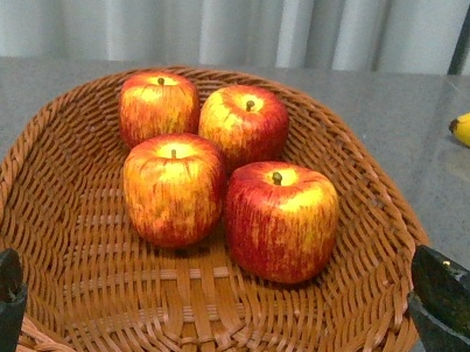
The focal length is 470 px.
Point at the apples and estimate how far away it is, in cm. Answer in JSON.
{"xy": [278, 220], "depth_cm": 25.1}
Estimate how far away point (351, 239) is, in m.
0.275
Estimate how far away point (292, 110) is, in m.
0.386
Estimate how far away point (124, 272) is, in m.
0.283
